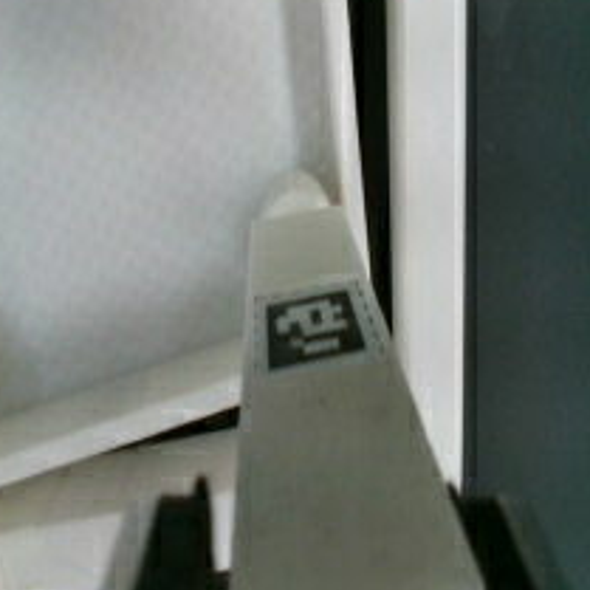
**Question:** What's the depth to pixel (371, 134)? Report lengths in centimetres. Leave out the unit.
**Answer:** 17.9

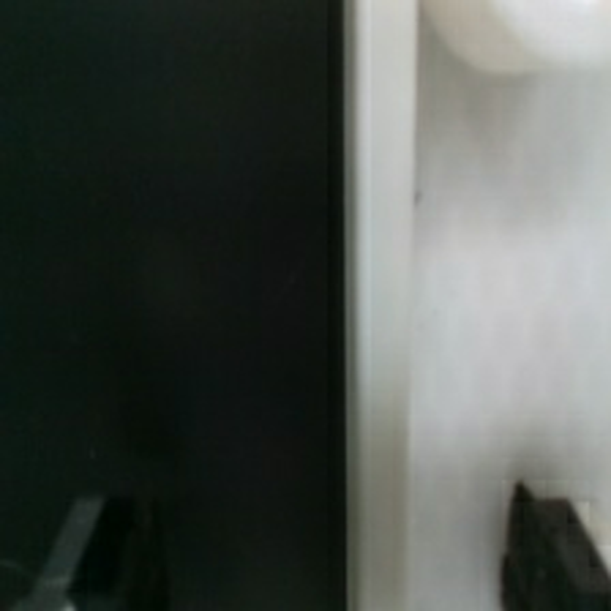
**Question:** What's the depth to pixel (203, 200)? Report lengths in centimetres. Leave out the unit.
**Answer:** 8.9

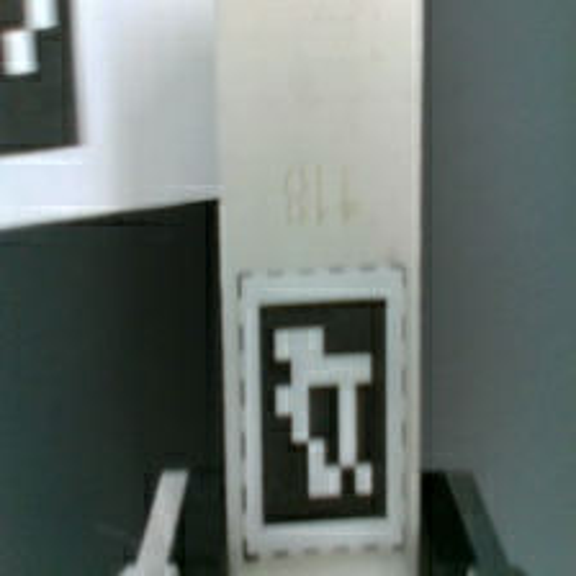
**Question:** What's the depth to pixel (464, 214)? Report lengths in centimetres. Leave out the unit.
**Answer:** 13.5

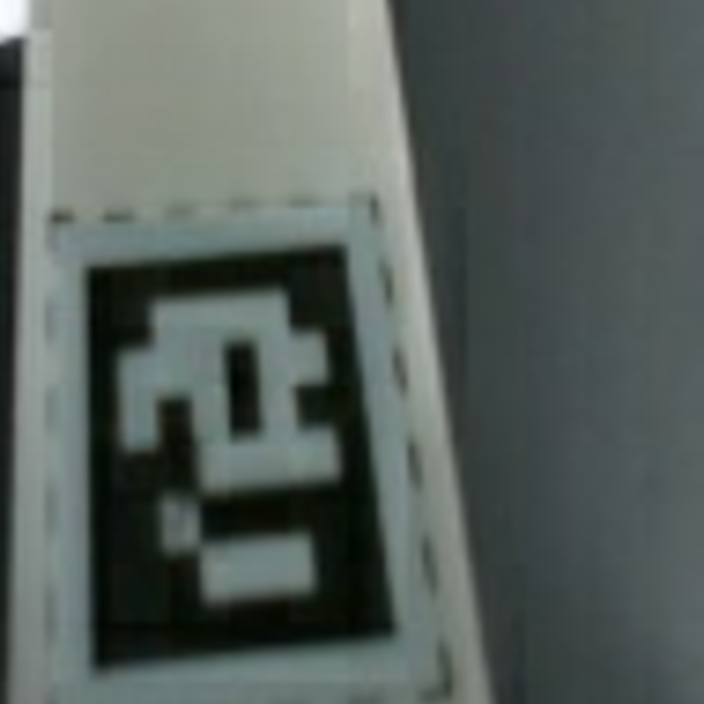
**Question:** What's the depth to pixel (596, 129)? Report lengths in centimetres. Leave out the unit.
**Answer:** 31.7

